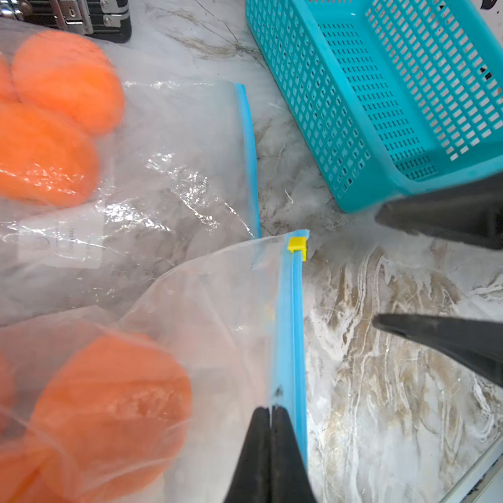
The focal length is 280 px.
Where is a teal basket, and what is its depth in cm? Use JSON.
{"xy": [418, 112], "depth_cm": 40.4}
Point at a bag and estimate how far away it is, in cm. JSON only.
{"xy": [63, 200], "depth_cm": 18.5}
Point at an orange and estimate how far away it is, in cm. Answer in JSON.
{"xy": [63, 72], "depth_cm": 19.3}
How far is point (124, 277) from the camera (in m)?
0.224
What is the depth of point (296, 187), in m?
0.305
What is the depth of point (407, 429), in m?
0.265
